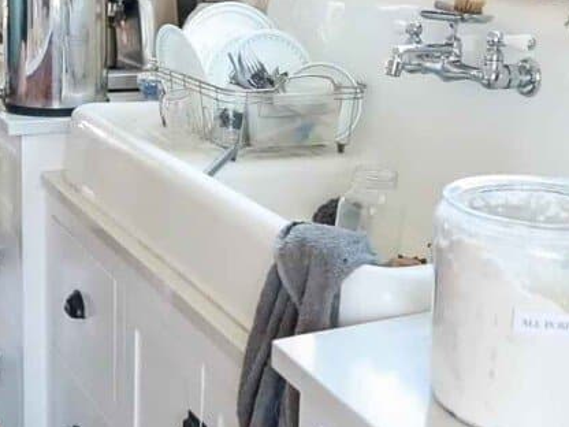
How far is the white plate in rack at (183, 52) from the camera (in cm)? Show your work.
Endpoints: (160, 27), (206, 78)
Actual size: about 12.8 cm
Size in pixels = sqrt((206 - 160)^2 + (78 - 27)^2) = 69 px
Focal length: about 990 px
Distance from the camera = focal length * actual size / size in pixels = 990 * 12.8 / 69 = 183.7 cm
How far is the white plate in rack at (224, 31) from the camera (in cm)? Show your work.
Endpoints: (201, 64), (265, 14)
Actual size: about 16.4 cm
Size in pixels = sqrt((265 - 201)^2 + (64 - 14)^2) = 81 px
Distance from the camera = focal length * actual size / size in pixels = 990 * 16.4 / 81 = 200.4 cm
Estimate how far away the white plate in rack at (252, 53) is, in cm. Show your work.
Endpoints: (208, 66), (305, 49)
Actual size: about 19.0 cm
Size in pixels = sqrt((305 - 208)^2 + (66 - 49)^2) = 98 px
Distance from the camera = focal length * actual size / size in pixels = 990 * 19.0 / 98 = 191.9 cm
